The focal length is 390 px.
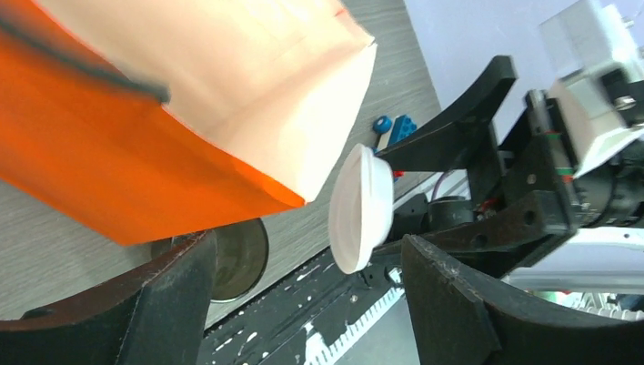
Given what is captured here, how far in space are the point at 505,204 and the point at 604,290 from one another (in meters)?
0.606

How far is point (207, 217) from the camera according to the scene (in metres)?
0.213

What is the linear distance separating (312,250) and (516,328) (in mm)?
440

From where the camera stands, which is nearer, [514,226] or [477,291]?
[477,291]

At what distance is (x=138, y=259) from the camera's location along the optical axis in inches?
14.31

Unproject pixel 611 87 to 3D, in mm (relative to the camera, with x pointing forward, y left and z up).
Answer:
(170, -124, 40)

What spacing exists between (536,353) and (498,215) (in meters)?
0.165

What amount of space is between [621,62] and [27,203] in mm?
400

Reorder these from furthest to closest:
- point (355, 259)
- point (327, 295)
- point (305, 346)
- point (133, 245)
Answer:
point (327, 295), point (305, 346), point (133, 245), point (355, 259)

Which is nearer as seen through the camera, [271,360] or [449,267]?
[449,267]

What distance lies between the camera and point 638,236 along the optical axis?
44.8cm

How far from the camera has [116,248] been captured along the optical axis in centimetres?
35.3

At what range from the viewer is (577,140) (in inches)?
8.16

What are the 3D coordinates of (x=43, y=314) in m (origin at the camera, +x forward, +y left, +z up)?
(0.071, 0.052, -0.025)

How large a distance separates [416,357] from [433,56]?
54.5cm

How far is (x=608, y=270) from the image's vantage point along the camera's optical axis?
690mm

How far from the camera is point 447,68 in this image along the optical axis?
763 mm

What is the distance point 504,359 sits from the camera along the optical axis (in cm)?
7.1

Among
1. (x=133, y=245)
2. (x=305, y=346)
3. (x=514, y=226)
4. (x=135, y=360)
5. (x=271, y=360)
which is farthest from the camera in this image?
(x=305, y=346)

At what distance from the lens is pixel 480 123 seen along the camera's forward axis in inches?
10.67

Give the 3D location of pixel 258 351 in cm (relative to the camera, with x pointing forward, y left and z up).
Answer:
(42.5, 7.0, -18.7)

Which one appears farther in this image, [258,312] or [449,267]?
[258,312]

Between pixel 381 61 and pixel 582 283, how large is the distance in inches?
21.64
